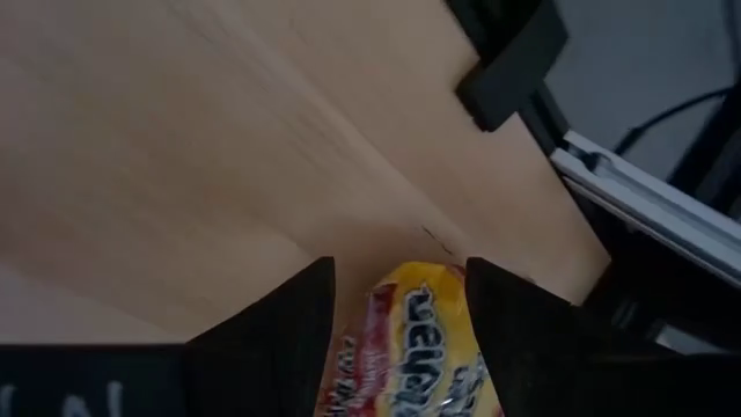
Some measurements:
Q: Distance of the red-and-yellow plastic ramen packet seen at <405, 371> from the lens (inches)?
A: 4.6
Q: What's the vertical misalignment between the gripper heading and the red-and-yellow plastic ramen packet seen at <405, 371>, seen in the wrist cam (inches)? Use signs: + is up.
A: -1.2
